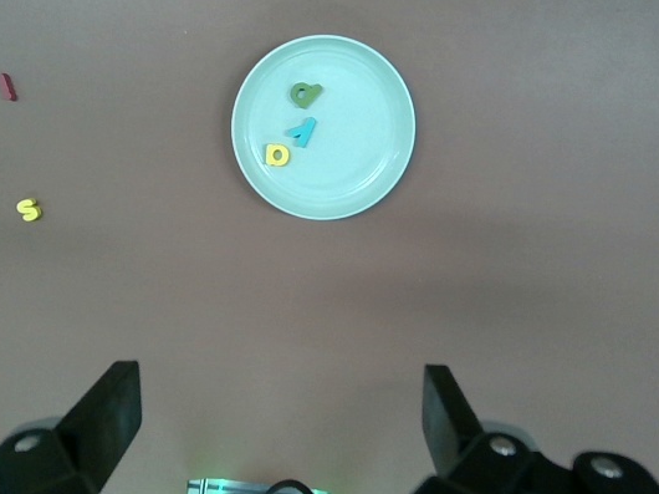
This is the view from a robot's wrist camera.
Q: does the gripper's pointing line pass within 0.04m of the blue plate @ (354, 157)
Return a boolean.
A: false
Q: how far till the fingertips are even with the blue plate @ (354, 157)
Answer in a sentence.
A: For the fingertips to be even with the blue plate @ (354, 157), the arm must advance 0.394m.
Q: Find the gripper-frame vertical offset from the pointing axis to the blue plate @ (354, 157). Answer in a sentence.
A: The gripper's vertical error to the blue plate @ (354, 157), expressed in its own frame, is 0.063m up.
